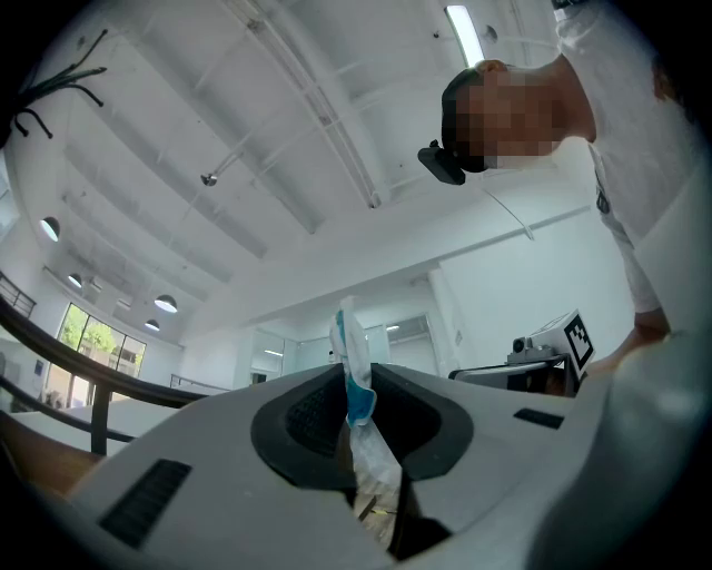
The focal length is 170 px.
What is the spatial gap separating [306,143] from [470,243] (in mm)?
2785

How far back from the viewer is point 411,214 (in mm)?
2428

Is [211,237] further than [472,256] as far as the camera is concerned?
Yes

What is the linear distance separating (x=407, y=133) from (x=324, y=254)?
2.446m

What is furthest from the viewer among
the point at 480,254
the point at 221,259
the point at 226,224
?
the point at 221,259

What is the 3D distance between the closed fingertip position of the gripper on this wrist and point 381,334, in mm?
4267

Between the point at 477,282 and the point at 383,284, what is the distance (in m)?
1.164

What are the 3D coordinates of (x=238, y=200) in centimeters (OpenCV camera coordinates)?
(-237.2, -170.6, 278.8)

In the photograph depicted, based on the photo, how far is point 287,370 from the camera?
437.5 centimetres

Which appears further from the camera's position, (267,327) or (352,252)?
(267,327)

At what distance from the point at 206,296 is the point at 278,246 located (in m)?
3.937

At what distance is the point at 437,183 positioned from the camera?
2.537m

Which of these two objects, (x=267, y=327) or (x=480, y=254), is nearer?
(x=480, y=254)

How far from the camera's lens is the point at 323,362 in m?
4.370

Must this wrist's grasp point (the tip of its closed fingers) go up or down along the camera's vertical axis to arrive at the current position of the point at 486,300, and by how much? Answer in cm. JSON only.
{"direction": "down", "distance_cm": 10.4}

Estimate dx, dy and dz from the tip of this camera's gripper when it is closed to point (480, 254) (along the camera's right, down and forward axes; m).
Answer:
(1.465, -0.419, 1.606)

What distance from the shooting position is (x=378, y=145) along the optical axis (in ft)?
7.307

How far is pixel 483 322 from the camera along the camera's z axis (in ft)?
4.744

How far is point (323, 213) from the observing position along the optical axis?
3276mm

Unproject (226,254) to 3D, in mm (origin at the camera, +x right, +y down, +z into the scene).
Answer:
(-3481, -828, 3831)

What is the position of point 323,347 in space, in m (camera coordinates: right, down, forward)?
(-0.935, 1.796, 4.581)

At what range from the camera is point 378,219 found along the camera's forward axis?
269.0 cm

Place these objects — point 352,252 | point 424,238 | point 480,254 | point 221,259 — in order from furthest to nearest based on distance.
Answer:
point 221,259
point 352,252
point 424,238
point 480,254

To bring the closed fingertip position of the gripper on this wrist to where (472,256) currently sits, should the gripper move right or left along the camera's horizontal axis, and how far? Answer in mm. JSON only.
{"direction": "right", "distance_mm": 1372}

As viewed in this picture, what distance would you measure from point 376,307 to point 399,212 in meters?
2.654

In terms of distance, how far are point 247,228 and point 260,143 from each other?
1958 millimetres

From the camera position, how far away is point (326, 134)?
1.839 meters
